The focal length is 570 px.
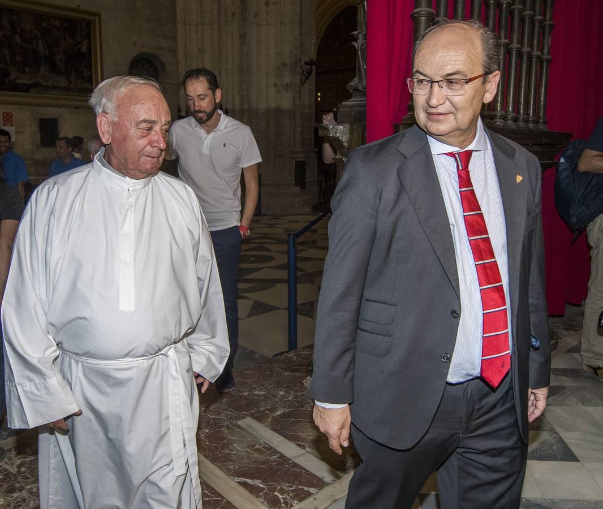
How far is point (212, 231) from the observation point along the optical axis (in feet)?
11.6

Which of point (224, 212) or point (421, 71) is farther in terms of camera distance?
point (224, 212)

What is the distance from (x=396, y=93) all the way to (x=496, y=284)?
5.94ft

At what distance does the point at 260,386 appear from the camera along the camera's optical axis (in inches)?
146

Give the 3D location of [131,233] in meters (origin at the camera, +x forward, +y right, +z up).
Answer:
(1.84, -0.55, 0.07)

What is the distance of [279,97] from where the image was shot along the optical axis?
517 inches

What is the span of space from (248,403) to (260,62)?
10957 mm

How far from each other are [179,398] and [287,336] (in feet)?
9.50

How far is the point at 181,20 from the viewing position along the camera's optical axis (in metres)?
13.0

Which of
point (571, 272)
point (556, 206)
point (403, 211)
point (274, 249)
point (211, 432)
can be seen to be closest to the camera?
point (403, 211)

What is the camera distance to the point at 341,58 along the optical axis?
19.6m

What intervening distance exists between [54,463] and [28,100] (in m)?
11.3

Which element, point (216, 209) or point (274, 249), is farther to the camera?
point (274, 249)

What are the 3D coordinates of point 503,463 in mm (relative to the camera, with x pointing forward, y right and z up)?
(1599, 567, -586)

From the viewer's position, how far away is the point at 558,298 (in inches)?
195

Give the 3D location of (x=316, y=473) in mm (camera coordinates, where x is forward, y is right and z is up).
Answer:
(2699, 71, -1035)

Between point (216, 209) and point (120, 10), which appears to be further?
point (120, 10)

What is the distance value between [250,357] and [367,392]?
2880 millimetres

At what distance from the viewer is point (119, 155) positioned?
1.86 m

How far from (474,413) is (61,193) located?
1.41 m

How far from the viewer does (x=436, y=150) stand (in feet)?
5.21

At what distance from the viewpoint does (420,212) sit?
1474 mm

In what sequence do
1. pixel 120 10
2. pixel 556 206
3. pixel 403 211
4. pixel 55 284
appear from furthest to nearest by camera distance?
pixel 120 10 > pixel 556 206 > pixel 55 284 > pixel 403 211
